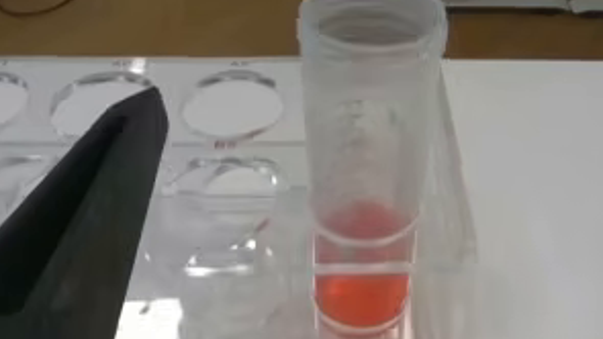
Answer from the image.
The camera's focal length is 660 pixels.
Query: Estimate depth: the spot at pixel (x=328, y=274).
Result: 167 mm
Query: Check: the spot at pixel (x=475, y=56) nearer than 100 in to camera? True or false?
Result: true
